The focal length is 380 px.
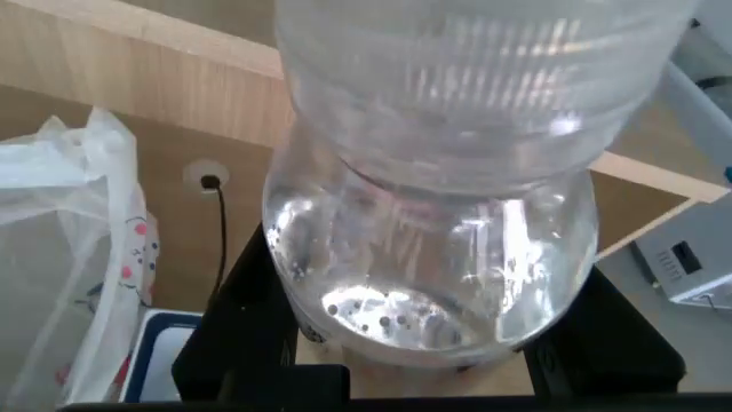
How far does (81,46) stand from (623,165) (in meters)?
0.596

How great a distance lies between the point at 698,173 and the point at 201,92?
0.582m

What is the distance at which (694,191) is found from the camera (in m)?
0.388

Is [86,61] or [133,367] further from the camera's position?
[86,61]

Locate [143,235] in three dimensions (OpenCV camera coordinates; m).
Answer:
(-0.200, 0.028, 0.337)

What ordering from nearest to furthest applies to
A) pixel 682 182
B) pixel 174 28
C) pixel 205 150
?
pixel 174 28 < pixel 682 182 < pixel 205 150

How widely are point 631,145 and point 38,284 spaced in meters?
0.594

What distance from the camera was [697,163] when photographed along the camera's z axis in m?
0.414

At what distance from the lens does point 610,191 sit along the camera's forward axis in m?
0.560

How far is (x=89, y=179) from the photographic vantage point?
350mm

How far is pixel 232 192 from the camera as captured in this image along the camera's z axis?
0.500m

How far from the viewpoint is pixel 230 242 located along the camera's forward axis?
1.510 ft

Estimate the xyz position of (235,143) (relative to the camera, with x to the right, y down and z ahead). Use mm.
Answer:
(-189, -89, 547)

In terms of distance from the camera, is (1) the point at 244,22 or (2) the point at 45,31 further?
(2) the point at 45,31

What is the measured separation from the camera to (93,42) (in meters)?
0.426

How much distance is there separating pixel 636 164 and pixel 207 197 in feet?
1.586

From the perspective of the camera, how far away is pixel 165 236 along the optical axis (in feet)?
1.439

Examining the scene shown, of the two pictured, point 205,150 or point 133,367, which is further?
point 205,150

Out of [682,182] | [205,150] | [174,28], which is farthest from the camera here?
[205,150]

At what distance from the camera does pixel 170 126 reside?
527 millimetres

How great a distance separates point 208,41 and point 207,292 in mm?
274

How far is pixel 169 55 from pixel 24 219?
0.759ft

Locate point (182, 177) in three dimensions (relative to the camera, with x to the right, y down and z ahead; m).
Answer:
(-0.237, -0.034, 0.488)
